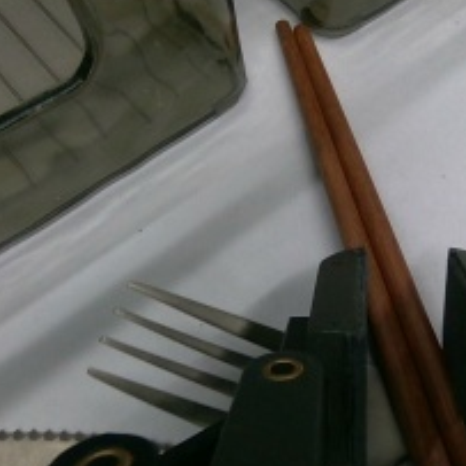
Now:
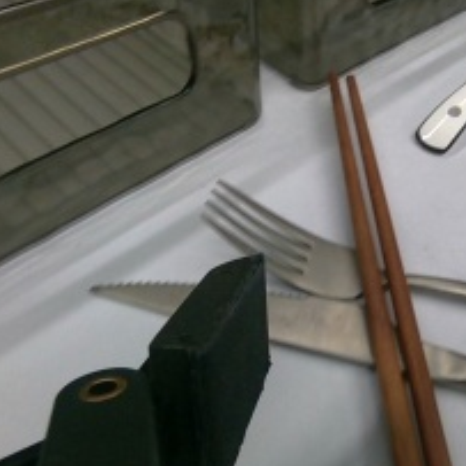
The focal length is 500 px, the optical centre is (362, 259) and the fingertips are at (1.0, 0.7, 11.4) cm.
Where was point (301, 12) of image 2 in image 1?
out of view
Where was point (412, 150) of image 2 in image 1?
out of view
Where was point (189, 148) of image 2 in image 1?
[117, 158]
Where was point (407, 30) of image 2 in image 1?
out of view
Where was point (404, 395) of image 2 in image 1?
out of view
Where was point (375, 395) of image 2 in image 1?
out of view
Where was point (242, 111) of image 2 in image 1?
[214, 82]
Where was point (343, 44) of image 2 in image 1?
out of view
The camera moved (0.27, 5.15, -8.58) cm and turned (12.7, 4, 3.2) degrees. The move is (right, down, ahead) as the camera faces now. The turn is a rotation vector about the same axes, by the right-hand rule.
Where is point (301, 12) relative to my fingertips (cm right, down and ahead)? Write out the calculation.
Same point in image 1: out of view, so can't triangulate
Depth ~ 21.2 cm
Right of the camera = (x - centre x) * depth / focal length = (301 - 362) * 21.2 / 500 = -2.6 cm
Down from the camera = (y - centre y) * depth / focal length = (12 - 259) * 21.2 / 500 = -10.5 cm
Offset = (right, down, depth) - fingertips = (-2.6, -10.5, 21.2) - (1.0, 0.7, 11.4) = (-3.6, -11.2, 9.8) cm
Between the fingers? no
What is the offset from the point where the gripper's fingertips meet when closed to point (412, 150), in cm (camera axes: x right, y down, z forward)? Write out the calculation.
Same point in image 1: out of view, so can't triangulate
Depth ~ 22.6 cm
Right of the camera = (x - centre x) * depth / focal length = (412 - 362) * 22.6 / 500 = 2.3 cm
Down from the camera = (y - centre y) * depth / focal length = (150 - 259) * 22.6 / 500 = -4.9 cm
Offset = (right, down, depth) - fingertips = (2.3, -4.9, 22.6) - (1.0, 0.7, 11.4) = (1.3, -5.6, 11.2) cm
Between the fingers? no
